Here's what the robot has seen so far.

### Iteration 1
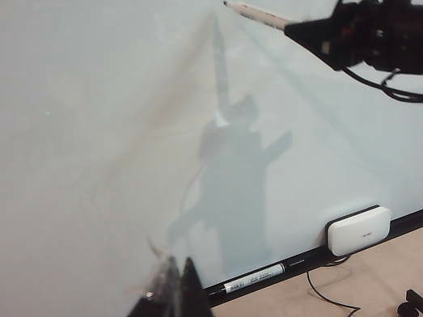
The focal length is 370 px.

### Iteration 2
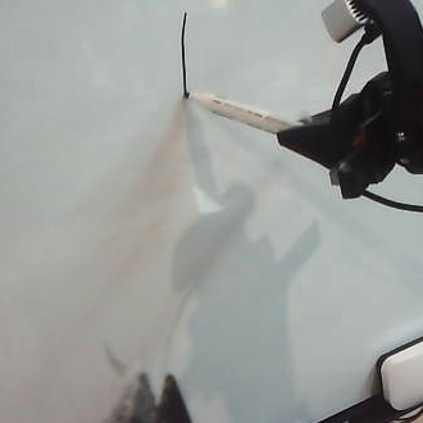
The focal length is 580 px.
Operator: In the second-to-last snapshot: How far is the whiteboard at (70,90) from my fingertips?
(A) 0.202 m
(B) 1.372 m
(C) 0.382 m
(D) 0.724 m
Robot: (C) 0.382 m
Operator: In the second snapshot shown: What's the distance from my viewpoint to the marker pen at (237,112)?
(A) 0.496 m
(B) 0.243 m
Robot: (A) 0.496 m
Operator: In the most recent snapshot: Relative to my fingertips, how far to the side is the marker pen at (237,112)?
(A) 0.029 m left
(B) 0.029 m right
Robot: (B) 0.029 m right
